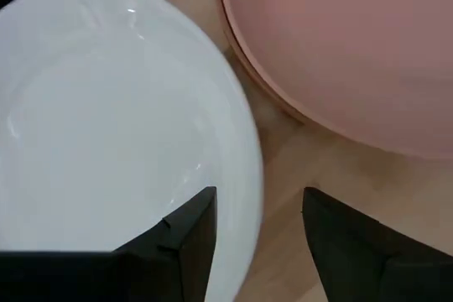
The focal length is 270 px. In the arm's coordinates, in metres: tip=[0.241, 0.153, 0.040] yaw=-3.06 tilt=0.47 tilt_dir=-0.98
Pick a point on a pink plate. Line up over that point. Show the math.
Pink plate: at (359, 68)
Going straight down, the gripper lands at: (266, 191)
Offset right in the image ≈ 0.052 m
Offset up in the image ≈ 0.068 m
Image right, in the arm's axes = (cos(yaw), sin(yaw)) = (cos(-3.06), sin(-3.06)) = (-0.997, -0.082)
Image up, in the arm's axes = (-sin(yaw), cos(yaw)) = (0.082, -0.997)
Move = offset right × image right + offset up × image up = 0.052 × (-0.997, -0.082) + 0.068 × (0.082, -0.997) = (-0.046, -0.072) m
Target = tip + move = (0.241, 0.153) + (-0.046, -0.072) = (0.195, 0.081) m
Distance to move = √((-0.046)² + (-0.072)²) = 0.085 m
Already lined up (within 0.02 m)? 0.085 ≥ 0.02, so no
